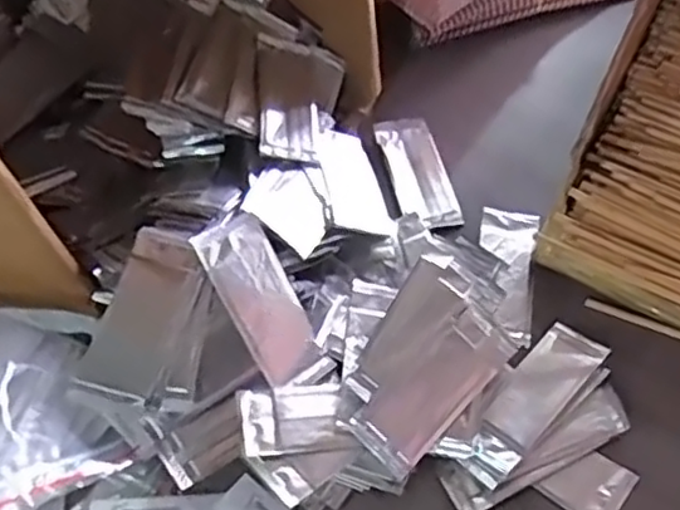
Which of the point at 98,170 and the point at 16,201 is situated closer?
the point at 16,201

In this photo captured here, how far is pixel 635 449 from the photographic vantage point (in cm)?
48.7

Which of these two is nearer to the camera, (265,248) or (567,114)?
(265,248)

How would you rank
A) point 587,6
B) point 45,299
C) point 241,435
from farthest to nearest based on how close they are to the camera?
point 587,6 > point 45,299 > point 241,435

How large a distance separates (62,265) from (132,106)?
0.462 feet

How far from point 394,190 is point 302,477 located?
0.27 m

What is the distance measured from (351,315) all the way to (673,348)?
9.40 inches

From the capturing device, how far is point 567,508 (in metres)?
0.47

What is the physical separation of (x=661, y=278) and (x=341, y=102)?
1.061 ft

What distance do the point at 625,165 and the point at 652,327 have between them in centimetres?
12.4

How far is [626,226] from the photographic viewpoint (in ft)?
1.73

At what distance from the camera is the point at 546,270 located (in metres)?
0.57

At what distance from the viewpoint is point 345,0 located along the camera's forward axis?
25.13 inches

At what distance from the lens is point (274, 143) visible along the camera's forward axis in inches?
24.27

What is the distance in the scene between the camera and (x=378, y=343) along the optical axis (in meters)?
0.54

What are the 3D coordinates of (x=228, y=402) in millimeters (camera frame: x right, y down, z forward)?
(-70, 98, 510)

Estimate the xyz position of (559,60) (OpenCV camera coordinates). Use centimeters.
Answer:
(20.8, -18.0, 71.3)

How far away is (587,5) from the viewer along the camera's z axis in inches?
30.03

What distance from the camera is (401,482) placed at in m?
0.50

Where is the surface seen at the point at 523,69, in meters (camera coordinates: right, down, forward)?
(0.172, -0.170, 0.711)

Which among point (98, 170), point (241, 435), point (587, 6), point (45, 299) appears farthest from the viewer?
point (587, 6)

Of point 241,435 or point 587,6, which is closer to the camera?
point 241,435

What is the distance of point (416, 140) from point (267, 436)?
0.31 metres
